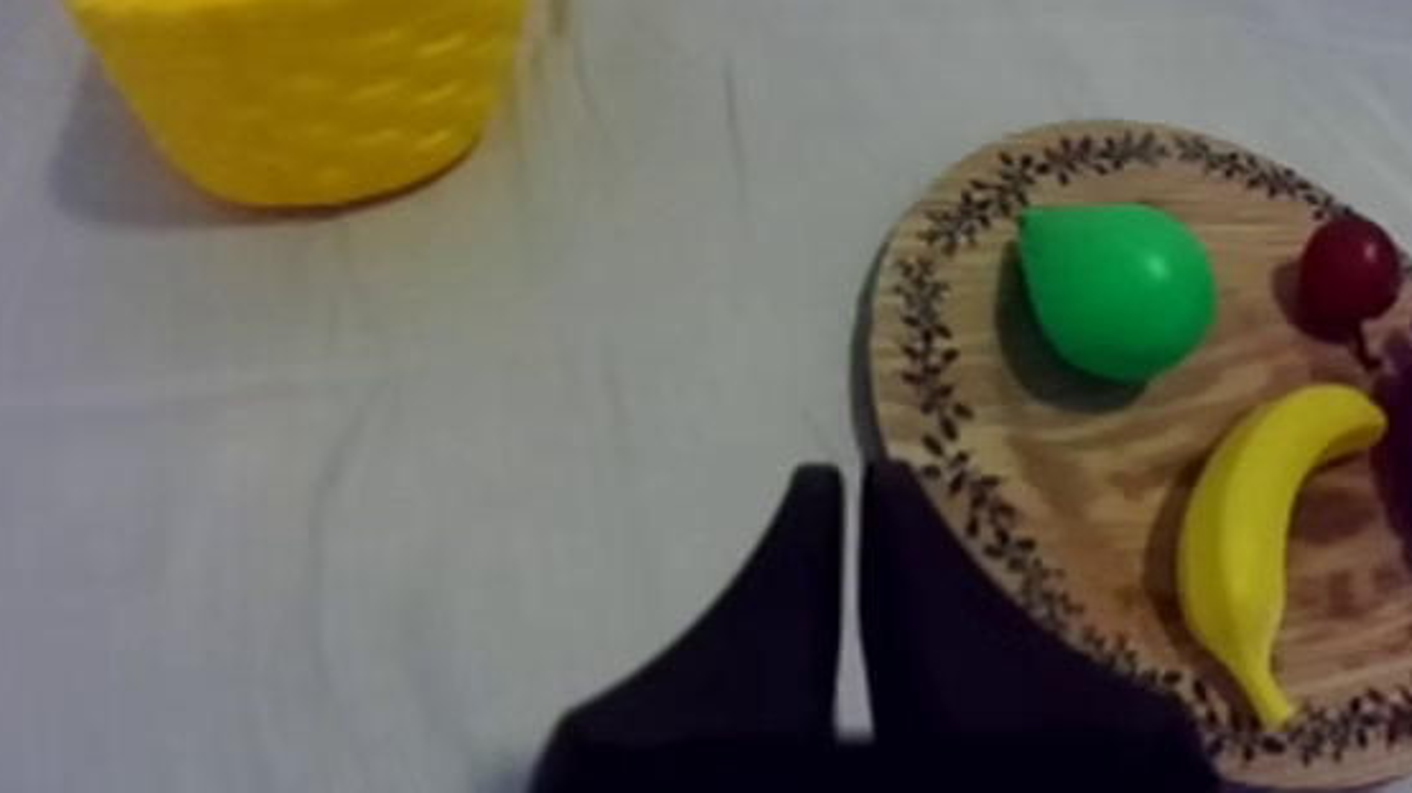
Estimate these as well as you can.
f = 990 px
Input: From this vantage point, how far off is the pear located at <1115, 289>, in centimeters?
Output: 33.9
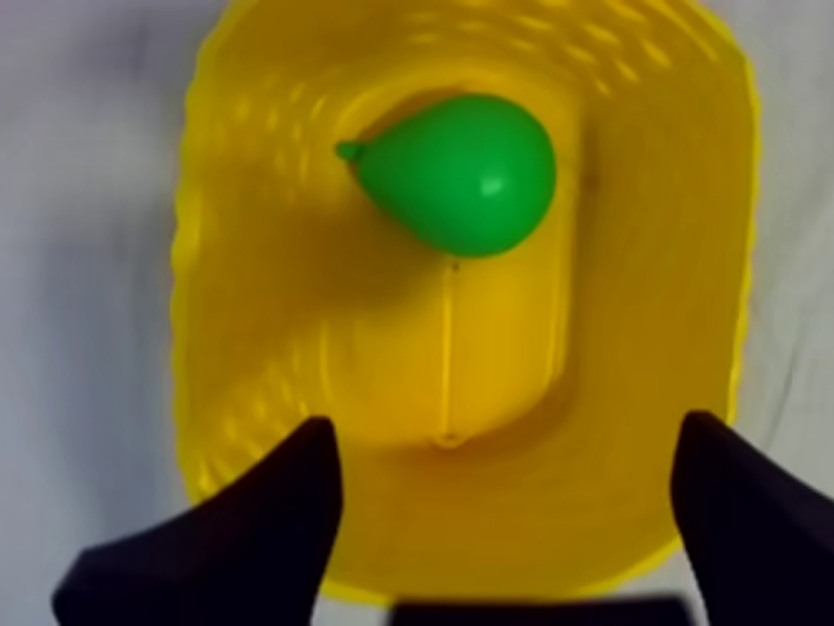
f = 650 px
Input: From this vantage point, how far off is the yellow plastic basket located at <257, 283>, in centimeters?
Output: 23.5
